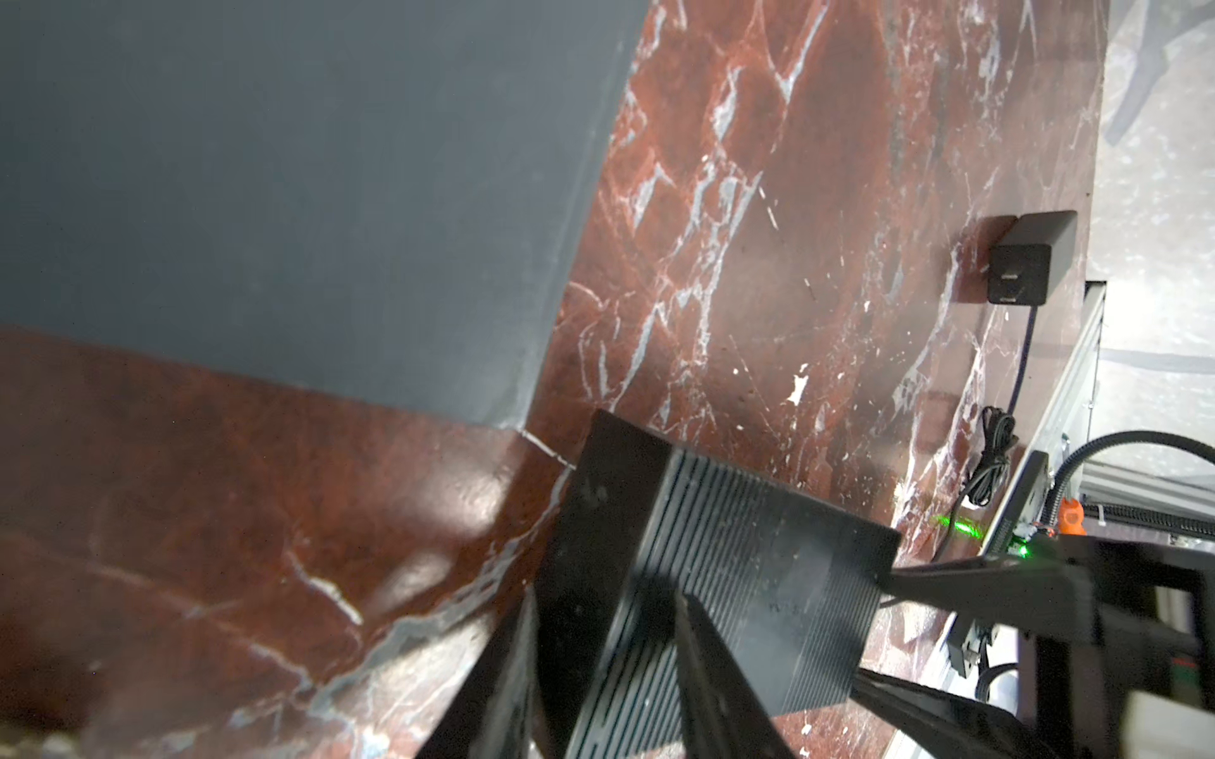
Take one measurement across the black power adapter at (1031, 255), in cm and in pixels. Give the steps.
Real span ~ 5.1 cm
Opposite edges: (1028, 305), (1035, 213)
Apparent span = sqrt((1035 - 1028)**2 + (305 - 213)**2) = 92 px
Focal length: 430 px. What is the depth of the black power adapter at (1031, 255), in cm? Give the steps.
Distance = focal length * real span / apparent span = 430 * 5.1 / 92 = 23.8 cm
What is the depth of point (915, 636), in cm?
29.5
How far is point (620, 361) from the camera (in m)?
0.109
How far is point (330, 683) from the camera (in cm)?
8.2
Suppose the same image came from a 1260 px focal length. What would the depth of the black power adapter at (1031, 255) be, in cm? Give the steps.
Distance = focal length * real span / apparent span = 1260 * 5.1 / 92 = 69.8 cm
